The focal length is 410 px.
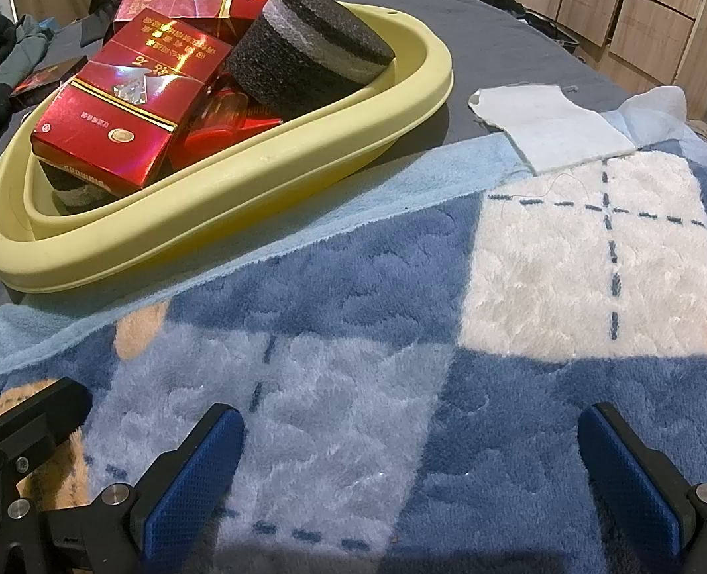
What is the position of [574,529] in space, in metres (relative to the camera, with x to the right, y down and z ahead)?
(0.076, 0.087, 0.114)

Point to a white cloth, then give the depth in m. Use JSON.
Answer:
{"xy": [551, 128], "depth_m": 0.259}

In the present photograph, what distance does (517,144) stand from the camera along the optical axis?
24.8 cm

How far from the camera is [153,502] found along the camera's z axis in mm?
73

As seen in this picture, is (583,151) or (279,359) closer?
(279,359)

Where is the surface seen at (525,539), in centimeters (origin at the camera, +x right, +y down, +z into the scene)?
(5.7, 8.7, 11.6)

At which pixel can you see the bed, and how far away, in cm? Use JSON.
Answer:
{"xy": [491, 32], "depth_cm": 39.1}

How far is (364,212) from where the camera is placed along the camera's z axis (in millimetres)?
216

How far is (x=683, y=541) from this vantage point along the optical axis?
0.053m

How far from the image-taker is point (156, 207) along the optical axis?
166mm

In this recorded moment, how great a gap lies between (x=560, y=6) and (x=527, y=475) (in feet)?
6.990

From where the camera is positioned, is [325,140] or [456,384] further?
[325,140]

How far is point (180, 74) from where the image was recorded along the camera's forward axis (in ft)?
0.659

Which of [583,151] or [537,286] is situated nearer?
[537,286]

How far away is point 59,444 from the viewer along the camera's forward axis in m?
0.142

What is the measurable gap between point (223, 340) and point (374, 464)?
0.271ft

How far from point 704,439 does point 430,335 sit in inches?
5.22

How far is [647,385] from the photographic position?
0.143 meters

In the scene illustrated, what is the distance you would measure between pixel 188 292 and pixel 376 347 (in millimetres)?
94
